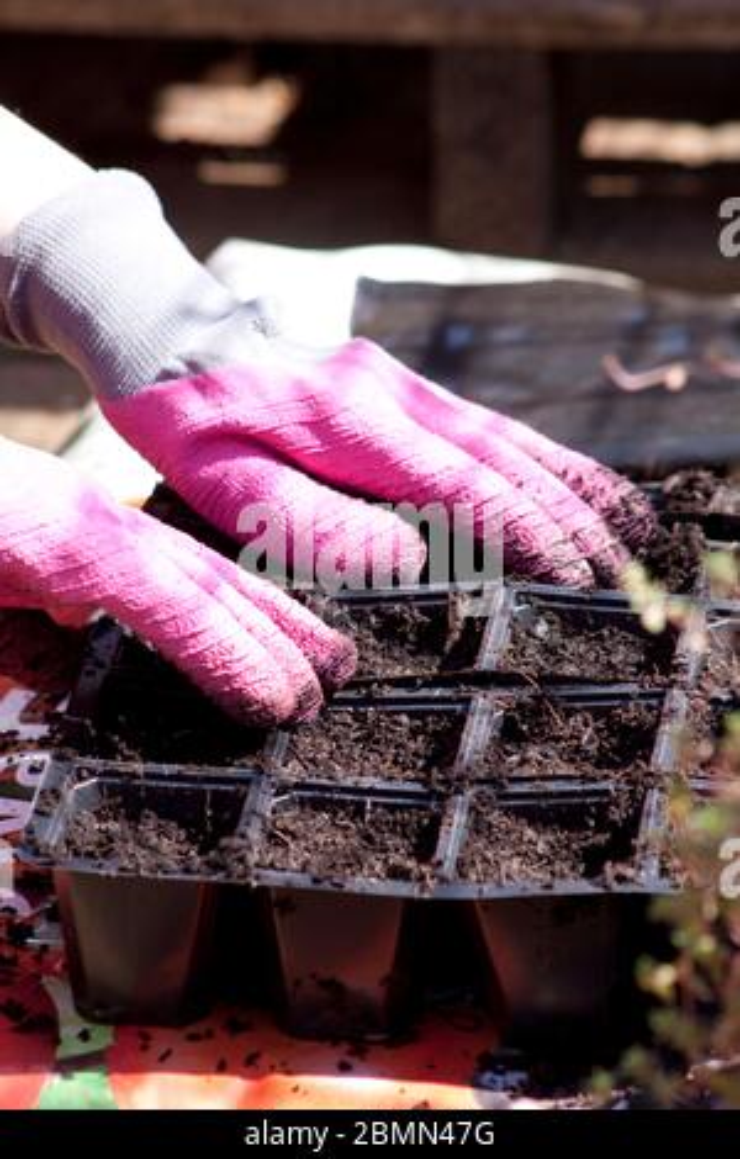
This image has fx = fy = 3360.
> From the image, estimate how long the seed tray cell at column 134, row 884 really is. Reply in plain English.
Roughly 2.6 in at its longest.
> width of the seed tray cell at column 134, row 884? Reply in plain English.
It's about 1.7 in across.
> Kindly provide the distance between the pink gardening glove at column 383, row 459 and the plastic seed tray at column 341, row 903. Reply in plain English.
approx 7.8 in
